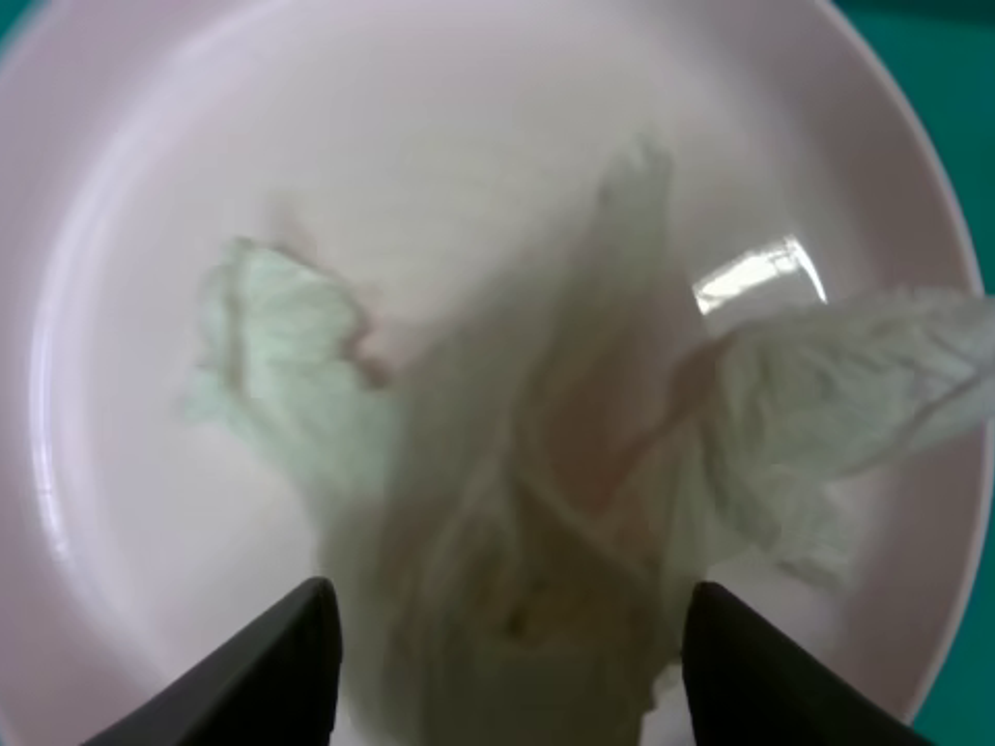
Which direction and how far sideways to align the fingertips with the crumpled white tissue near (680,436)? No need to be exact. Close to 3 centimetres right.
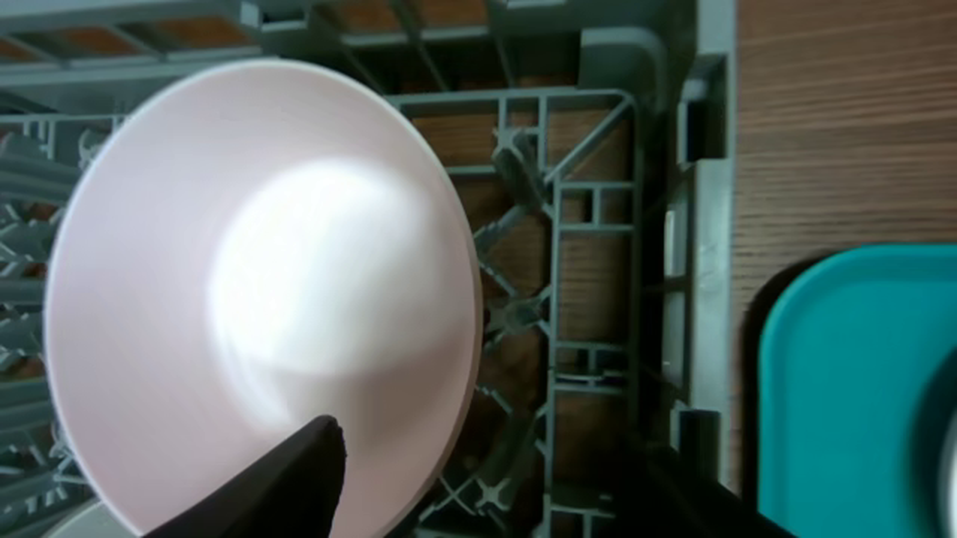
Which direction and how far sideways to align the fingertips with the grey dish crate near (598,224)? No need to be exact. Close to 5 centimetres right.
